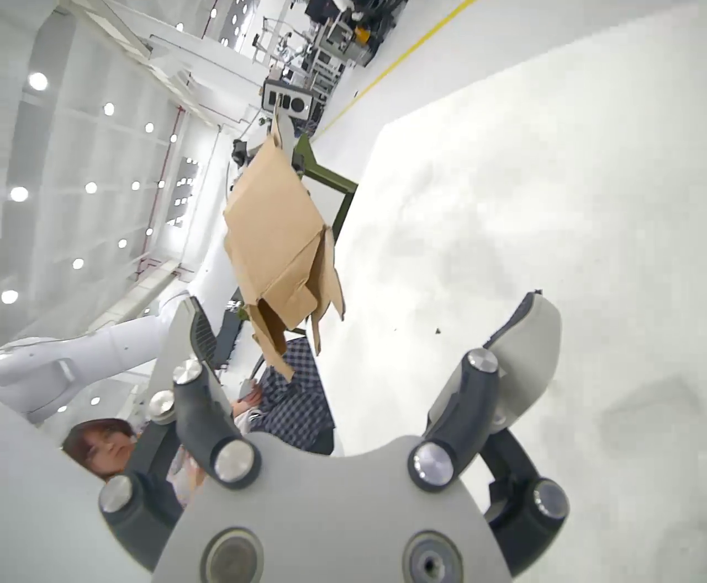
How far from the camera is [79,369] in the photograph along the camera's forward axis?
408 mm

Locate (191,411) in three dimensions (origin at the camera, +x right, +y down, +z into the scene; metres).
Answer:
(-0.041, 0.034, 0.067)

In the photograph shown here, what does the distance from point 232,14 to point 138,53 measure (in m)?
1.707

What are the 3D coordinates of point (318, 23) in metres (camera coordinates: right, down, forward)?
(-0.273, -2.242, 2.130)

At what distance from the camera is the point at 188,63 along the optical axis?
11.305 feet

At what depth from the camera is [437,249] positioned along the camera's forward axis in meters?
0.349

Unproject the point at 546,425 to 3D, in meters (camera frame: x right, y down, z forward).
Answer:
(0.142, 0.104, 0.180)

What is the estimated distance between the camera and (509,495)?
0.067 m

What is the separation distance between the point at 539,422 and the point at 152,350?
57.1 centimetres

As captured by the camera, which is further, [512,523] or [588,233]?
[588,233]

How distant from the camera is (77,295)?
13.717 ft

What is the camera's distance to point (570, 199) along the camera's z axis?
206 millimetres

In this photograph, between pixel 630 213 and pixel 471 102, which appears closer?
pixel 630 213

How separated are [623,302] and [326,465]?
0.212 meters

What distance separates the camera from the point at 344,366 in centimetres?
49.8

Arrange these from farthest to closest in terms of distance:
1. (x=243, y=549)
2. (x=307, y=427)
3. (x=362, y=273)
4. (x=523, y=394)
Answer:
(x=307, y=427), (x=362, y=273), (x=523, y=394), (x=243, y=549)

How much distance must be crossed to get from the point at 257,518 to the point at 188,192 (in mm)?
6795

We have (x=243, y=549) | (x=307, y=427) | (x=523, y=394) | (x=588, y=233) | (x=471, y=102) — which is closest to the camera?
(x=243, y=549)

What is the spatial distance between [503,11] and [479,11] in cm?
21.8

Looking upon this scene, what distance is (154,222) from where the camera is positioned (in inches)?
219.55

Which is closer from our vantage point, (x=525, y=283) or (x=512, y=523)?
(x=512, y=523)

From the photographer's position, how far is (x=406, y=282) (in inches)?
15.44

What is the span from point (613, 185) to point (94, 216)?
6058 mm
